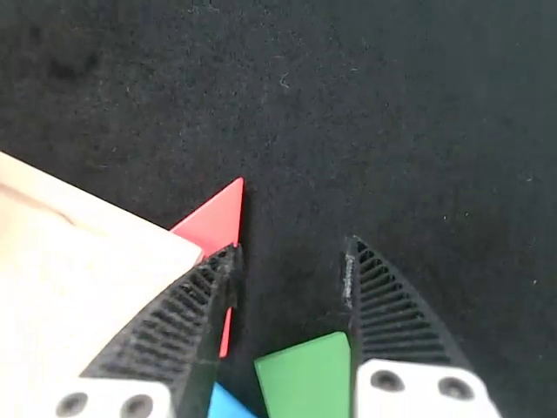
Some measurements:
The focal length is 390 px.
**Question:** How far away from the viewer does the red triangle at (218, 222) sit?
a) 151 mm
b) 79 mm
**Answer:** a

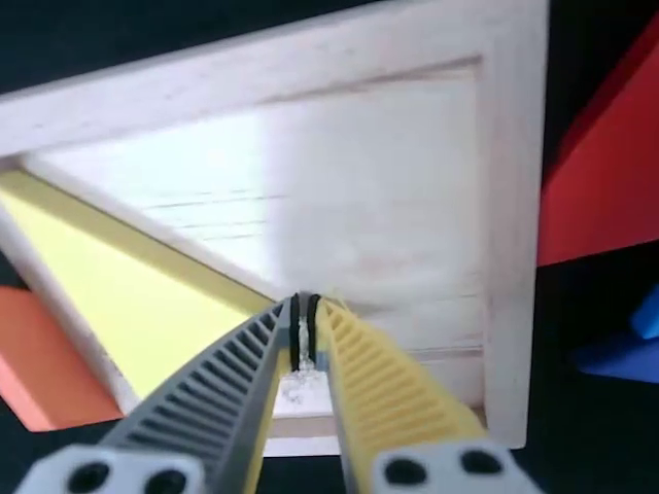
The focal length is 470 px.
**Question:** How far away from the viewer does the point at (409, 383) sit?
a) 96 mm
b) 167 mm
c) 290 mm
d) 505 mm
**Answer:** a

